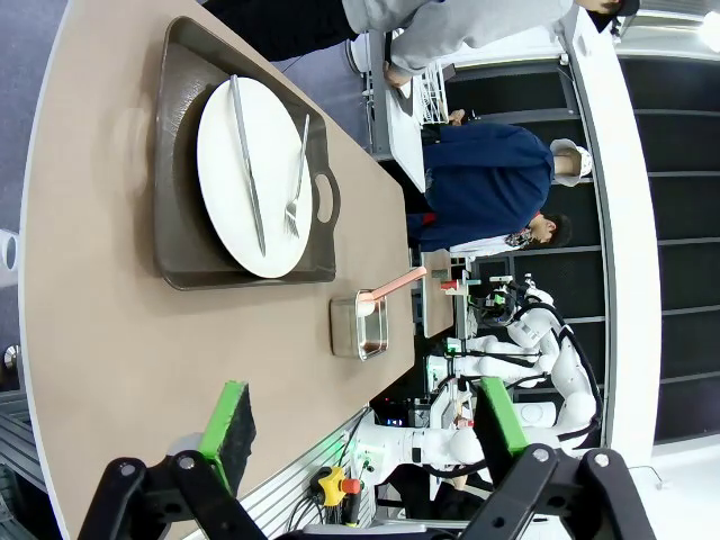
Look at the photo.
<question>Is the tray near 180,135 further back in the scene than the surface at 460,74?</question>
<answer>No</answer>
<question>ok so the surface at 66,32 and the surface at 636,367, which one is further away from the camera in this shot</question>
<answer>The surface at 636,367</answer>
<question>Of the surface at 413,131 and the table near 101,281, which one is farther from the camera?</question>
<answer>The surface at 413,131</answer>
